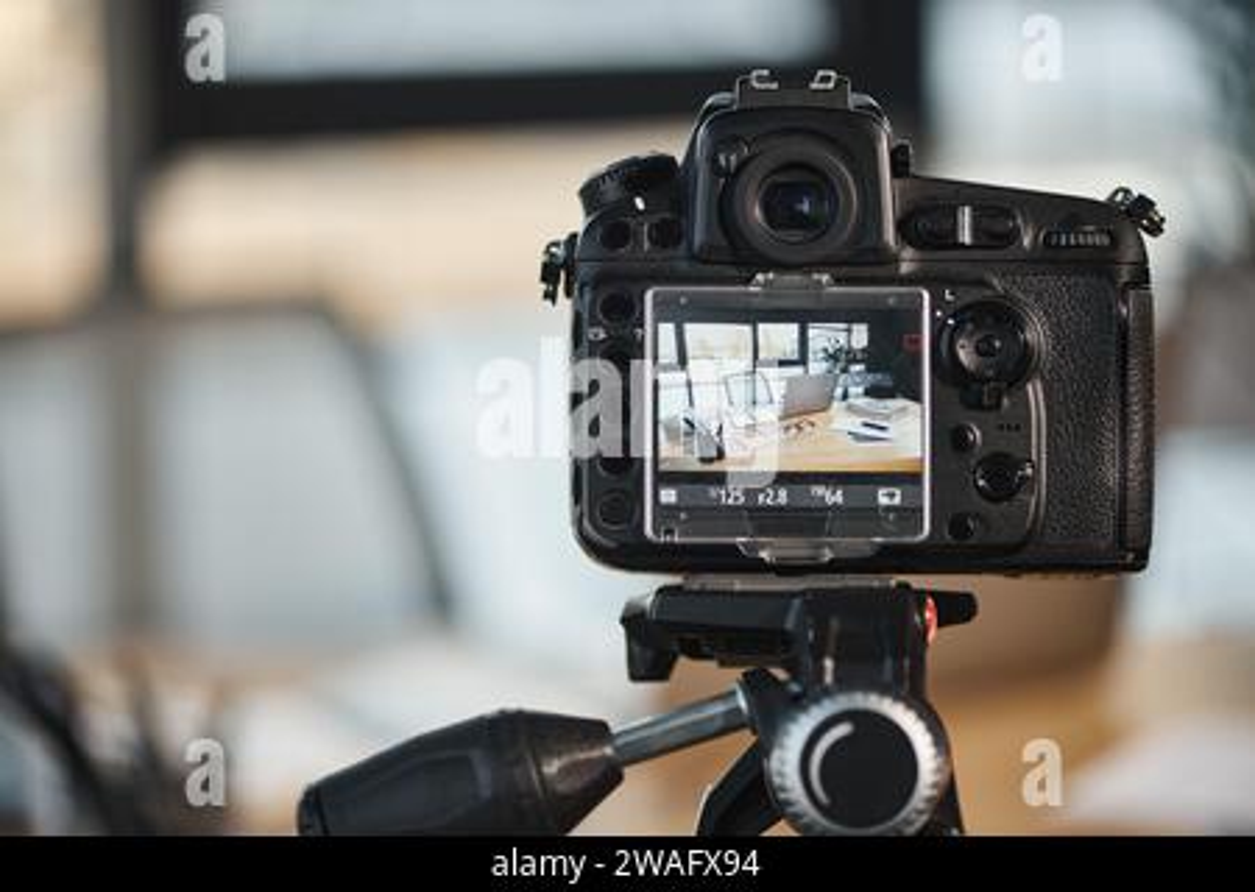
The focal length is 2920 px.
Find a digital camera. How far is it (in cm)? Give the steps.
Pixel: (854, 358)
Edges: (548, 291), (1150, 413)
Apparent span = √((1150 − 548)² + (413 − 291)²) = 614 px
True span ≈ 15.2 cm
Distance from the camera = focal length × true span ÷ apparent span = 2920 × 15.2 ÷ 614 = 72.3 cm
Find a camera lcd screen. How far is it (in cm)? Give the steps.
Pixel: (787, 413)
Edges: (648, 413), (927, 413)
Apparent span = 927 − 648 = 279 px
True span ≈ 6.8 cm
Distance from the camera = focal length × true span ÷ apparent span = 2920 × 6.8 ÷ 279 = 71.2 cm
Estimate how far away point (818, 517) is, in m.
0.716
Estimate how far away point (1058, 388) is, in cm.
73.5
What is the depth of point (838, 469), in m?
0.715
